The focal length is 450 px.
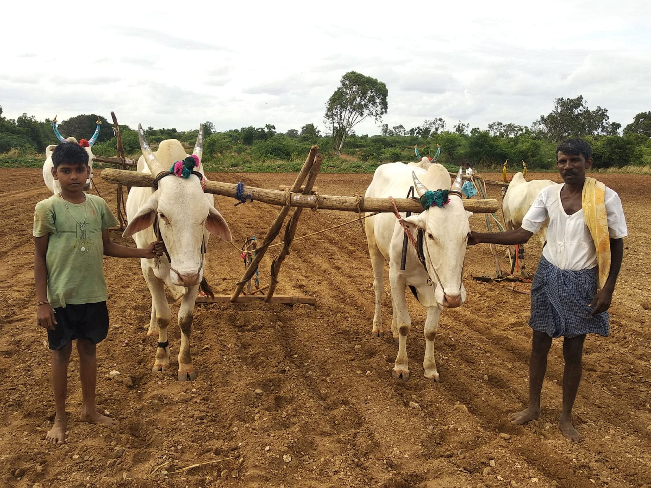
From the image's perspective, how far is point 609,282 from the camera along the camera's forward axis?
3.23 m

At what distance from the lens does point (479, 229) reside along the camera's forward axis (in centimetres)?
1217

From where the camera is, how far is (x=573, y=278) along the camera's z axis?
3402 mm

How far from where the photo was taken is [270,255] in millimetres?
9125

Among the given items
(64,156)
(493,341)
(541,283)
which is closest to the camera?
(64,156)

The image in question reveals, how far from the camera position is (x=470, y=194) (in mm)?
7438

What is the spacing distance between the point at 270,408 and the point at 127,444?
113 centimetres

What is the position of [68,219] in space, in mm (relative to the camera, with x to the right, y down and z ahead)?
(-1805, -175, 3148)

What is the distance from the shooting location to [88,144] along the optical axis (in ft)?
29.4

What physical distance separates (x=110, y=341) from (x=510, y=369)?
4.35 metres

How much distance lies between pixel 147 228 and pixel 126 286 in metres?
3.05

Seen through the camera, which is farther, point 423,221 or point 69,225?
point 423,221

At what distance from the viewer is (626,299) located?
21.9 ft

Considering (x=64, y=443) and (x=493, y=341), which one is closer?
(x=64, y=443)

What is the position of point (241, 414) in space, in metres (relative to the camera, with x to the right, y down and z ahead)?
(-0.69, 1.41, 3.69)

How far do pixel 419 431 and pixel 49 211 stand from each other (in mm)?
3169

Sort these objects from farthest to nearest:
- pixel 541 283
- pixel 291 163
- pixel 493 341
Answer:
1. pixel 291 163
2. pixel 493 341
3. pixel 541 283

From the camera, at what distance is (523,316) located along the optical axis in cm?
625

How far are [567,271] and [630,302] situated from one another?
410 centimetres

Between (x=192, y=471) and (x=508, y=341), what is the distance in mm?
3945

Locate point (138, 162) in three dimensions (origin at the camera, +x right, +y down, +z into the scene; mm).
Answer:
(-2282, -996, 5480)

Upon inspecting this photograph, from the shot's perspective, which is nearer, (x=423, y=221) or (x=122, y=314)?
(x=423, y=221)

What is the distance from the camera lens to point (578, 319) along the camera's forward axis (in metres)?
3.39
